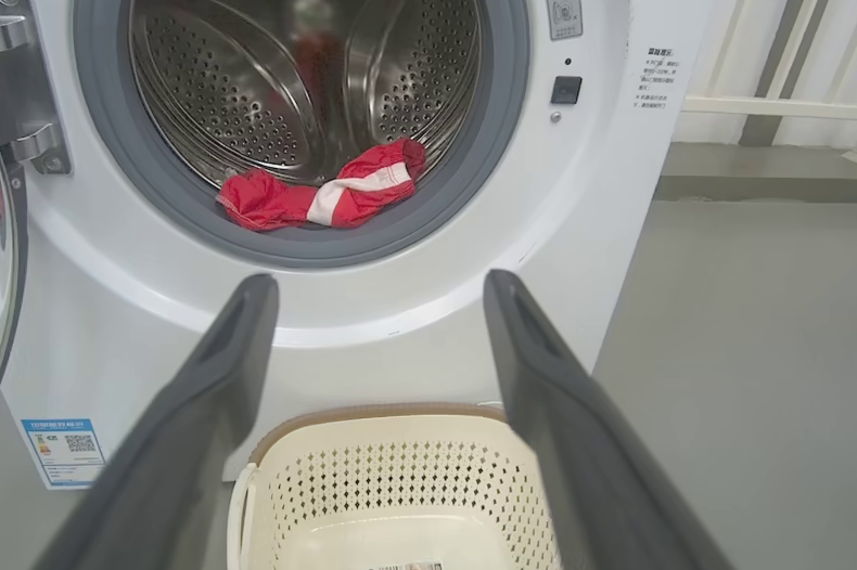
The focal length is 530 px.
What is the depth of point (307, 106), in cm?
77.7
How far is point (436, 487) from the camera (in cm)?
59.9
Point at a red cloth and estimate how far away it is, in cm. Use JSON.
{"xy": [265, 204], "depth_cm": 50.1}
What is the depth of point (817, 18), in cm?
146.7
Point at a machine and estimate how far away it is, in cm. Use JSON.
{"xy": [91, 16], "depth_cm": 36.3}
